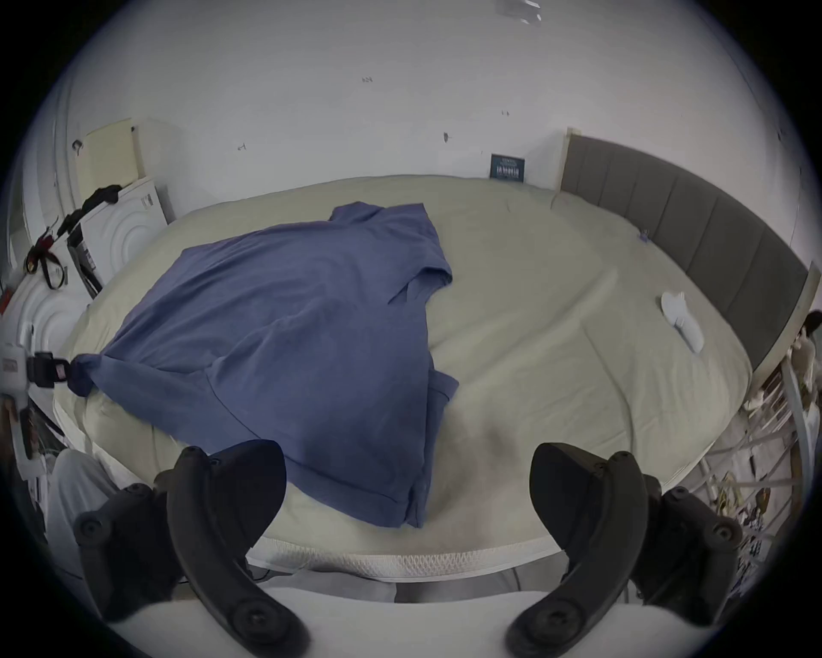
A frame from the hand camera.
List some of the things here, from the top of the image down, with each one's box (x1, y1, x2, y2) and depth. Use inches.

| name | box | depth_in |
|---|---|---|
| dark blue box | [490, 154, 525, 182] | 37.2 |
| blue shirt | [69, 203, 458, 527] | 9.4 |

